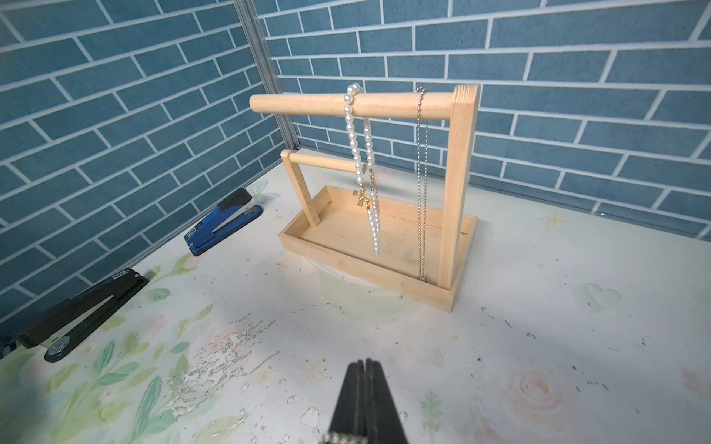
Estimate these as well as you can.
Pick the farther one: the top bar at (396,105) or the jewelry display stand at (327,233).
jewelry display stand

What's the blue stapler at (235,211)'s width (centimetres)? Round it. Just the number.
6

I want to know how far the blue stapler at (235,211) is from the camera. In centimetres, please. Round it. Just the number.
52

